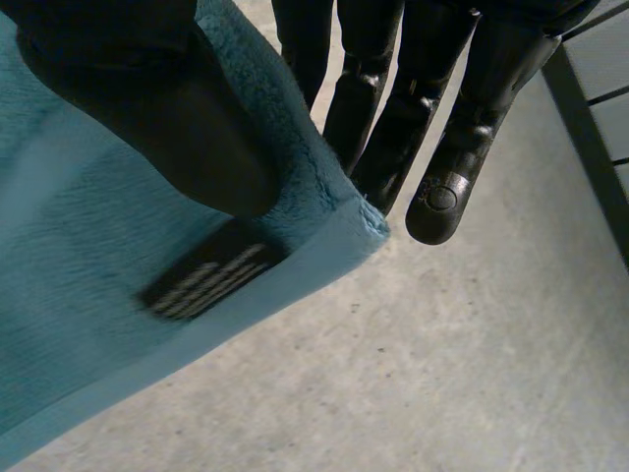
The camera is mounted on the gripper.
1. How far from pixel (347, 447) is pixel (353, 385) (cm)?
10.5
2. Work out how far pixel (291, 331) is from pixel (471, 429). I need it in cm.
52.5
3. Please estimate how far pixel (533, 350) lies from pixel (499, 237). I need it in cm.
32.2
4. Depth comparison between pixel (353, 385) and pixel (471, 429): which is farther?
pixel (471, 429)
